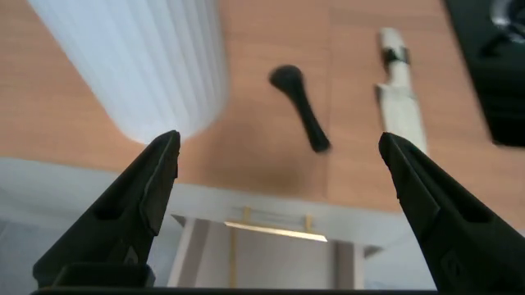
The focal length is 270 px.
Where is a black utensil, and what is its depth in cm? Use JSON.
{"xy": [287, 74], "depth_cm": 37.4}
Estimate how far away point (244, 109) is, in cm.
37.3
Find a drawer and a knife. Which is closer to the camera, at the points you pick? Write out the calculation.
Drawer: pixel (228, 257), depth ≈ 65.1 cm
Knife: pixel (396, 97), depth ≈ 38.0 cm
Comparison: 38.0 < 65.1
Closer: knife
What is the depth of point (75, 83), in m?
0.402
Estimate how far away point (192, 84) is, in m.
0.265
